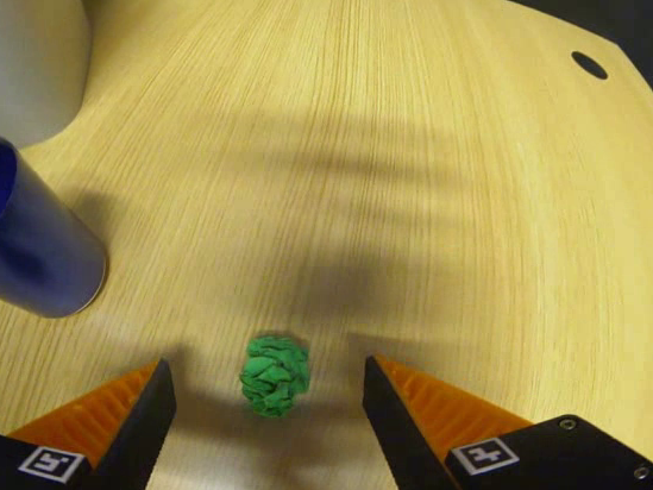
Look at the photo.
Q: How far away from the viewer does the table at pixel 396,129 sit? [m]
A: 0.285 metres.
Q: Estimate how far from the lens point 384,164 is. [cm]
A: 26.8 centimetres.
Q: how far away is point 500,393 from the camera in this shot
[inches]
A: 7.9 inches.
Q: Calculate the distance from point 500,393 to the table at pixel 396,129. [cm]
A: 22.4 centimetres.
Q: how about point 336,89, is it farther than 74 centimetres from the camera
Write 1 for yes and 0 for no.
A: 0
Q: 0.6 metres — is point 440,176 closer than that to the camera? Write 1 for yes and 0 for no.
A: 1
